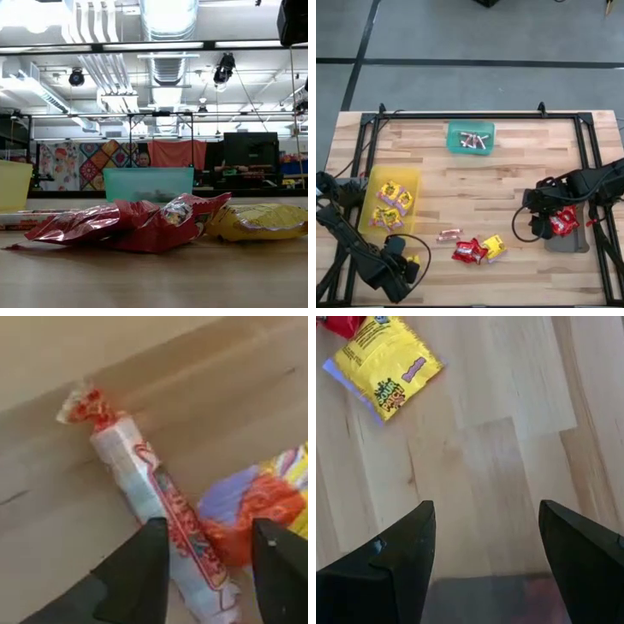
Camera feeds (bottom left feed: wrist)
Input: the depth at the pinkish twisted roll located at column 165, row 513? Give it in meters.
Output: About 0.109 m
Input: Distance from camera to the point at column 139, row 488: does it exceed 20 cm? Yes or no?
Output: No
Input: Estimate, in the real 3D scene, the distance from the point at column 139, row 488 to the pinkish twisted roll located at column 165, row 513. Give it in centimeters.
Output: About 0.9 cm
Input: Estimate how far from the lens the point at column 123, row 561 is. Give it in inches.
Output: About 3.1 in
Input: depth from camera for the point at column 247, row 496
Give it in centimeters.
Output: About 10.8 cm
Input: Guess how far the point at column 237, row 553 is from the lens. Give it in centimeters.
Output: About 11.1 cm
